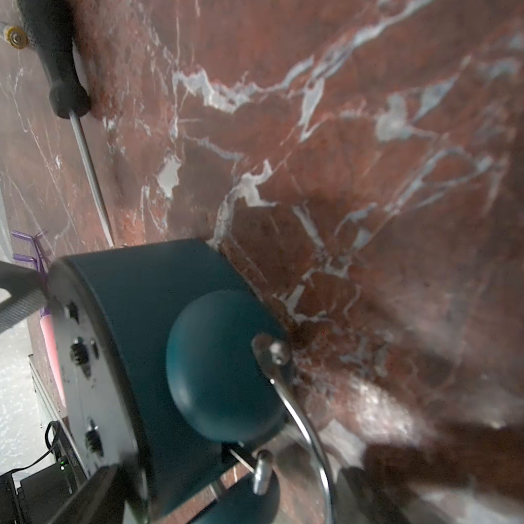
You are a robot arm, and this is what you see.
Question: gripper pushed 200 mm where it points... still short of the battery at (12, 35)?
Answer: Yes.

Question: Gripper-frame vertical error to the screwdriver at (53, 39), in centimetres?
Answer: up by 11.6

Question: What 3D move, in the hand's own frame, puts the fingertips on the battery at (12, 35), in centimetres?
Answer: left by 17.3; up by 13.1; forward by 26.1

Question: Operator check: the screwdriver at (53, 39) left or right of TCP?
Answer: left

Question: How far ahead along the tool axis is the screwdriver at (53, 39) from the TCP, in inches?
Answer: 6.3

